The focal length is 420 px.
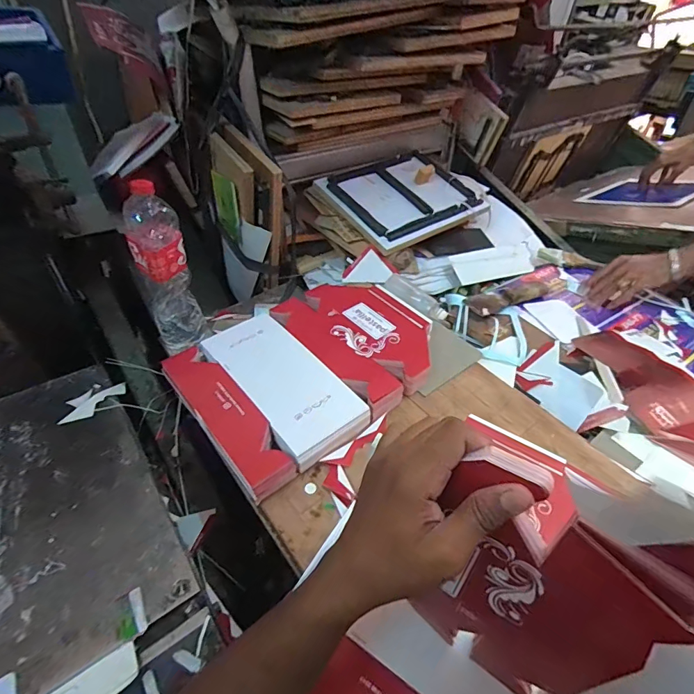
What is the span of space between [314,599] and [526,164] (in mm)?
1462

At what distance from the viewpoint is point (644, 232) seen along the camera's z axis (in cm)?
103.1

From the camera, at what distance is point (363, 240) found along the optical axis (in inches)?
34.52

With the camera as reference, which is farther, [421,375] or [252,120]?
[252,120]

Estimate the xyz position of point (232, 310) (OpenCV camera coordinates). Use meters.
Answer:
(-0.251, -0.080, 0.924)

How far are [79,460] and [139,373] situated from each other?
0.190m

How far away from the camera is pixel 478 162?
1152mm

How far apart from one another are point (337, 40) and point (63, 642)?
0.928 m

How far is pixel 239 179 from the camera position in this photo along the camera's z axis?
2.528ft

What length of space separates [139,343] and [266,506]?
17.26 inches

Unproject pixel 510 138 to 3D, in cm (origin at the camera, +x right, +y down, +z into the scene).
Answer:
(47.1, -60.1, 121.4)

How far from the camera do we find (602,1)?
142.3 cm

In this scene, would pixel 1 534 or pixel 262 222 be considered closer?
pixel 1 534

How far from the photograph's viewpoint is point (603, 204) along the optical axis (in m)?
1.267

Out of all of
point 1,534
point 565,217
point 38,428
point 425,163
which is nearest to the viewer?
point 1,534

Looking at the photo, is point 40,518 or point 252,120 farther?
point 252,120

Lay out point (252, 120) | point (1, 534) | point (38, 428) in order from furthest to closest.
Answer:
point (252, 120) > point (38, 428) > point (1, 534)

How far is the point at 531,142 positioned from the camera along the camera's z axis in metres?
1.289

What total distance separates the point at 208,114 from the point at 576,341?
806 millimetres

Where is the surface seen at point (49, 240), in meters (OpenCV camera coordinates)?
(-0.506, -0.181, 0.717)

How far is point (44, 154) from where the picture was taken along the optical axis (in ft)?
2.036

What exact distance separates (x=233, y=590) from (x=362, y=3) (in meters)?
0.942

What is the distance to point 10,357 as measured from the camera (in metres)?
0.806
